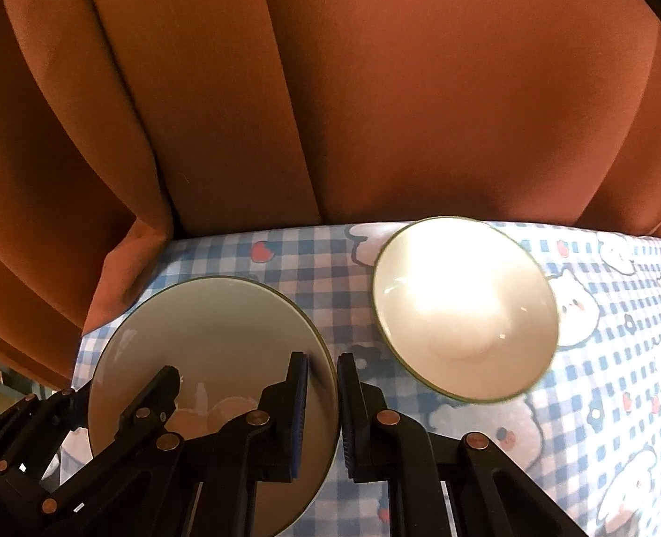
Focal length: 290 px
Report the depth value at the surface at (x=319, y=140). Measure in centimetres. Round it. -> 20 cm
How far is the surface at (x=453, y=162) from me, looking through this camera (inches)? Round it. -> 9 in
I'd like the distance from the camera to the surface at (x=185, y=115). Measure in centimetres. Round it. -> 15 cm
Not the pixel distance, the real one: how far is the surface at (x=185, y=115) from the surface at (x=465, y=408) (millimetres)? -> 273 mm
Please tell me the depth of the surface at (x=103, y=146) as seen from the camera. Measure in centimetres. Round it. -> 13 cm
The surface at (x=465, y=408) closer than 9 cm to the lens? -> no
